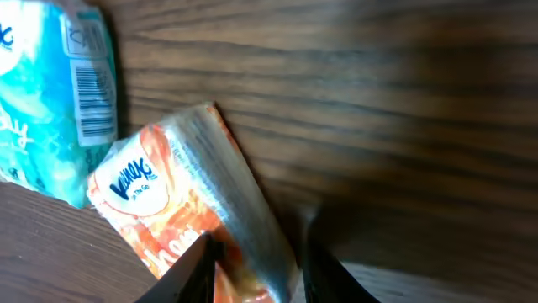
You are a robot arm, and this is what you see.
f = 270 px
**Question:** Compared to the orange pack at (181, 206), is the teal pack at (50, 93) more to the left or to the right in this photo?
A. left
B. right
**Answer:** A.

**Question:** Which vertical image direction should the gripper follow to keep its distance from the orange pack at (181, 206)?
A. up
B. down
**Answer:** B.

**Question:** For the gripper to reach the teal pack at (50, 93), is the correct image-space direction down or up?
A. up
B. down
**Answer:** A.

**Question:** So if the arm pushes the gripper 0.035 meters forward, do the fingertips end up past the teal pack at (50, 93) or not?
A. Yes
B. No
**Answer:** A.

